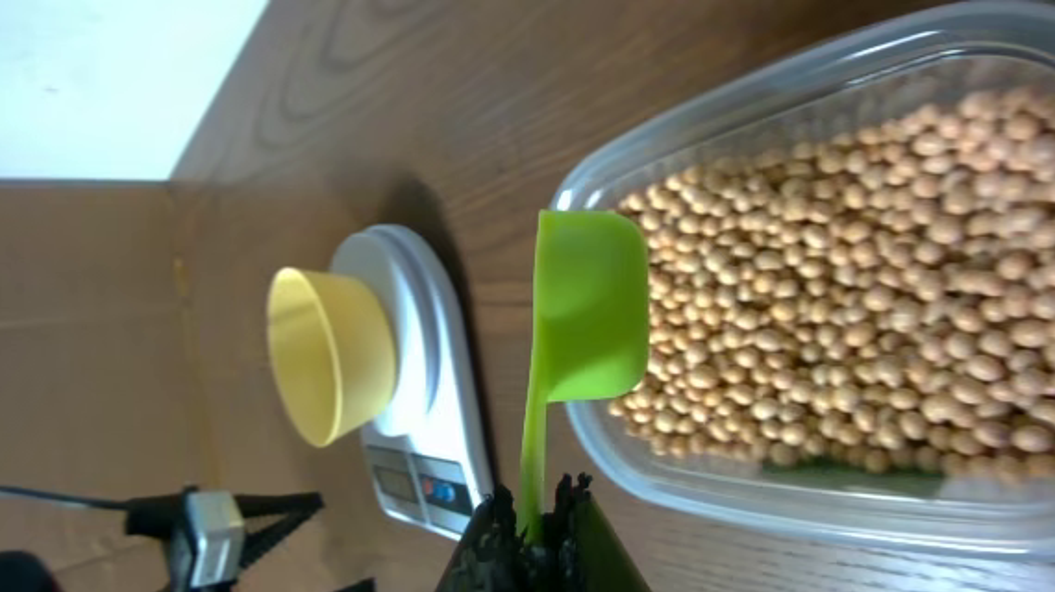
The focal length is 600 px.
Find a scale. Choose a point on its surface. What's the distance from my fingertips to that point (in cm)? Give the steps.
Where the fingertips would meet: at (518, 550), depth ≈ 9.5 cm
Scale: at (424, 437), depth ≈ 40.5 cm
Ahead = object depth - fingertip depth = 40.5 - 9.5 = 31.0 cm
Right of the fingertips ≈ -6.4 cm
Down from the fingertips ≈ 3.8 cm
Straight-line distance = √(ahead² + right² + down²) = √(31.0² + (-6.4)² + 3.8²) = 31.9 cm
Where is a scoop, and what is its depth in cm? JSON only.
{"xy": [589, 354], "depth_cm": 11.2}
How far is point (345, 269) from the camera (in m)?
0.420
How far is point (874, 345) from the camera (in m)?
0.161
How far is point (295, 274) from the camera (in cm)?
38.5
